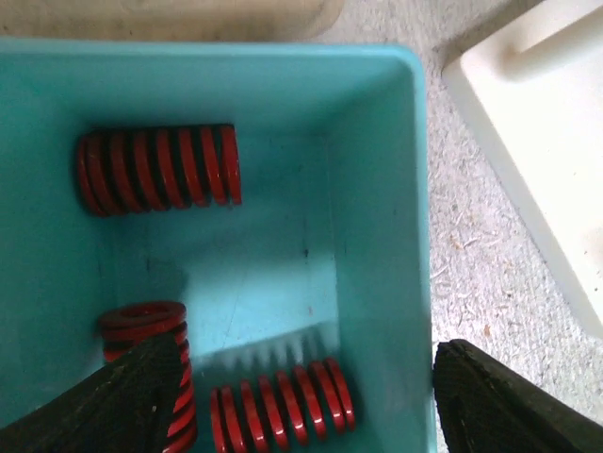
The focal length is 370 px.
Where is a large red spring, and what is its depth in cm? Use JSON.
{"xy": [318, 382], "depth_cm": 14.0}
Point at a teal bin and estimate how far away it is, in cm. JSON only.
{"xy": [302, 274], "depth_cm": 15.9}
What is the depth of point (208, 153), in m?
0.125
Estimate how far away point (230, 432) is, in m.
0.129
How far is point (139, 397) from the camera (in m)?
0.073
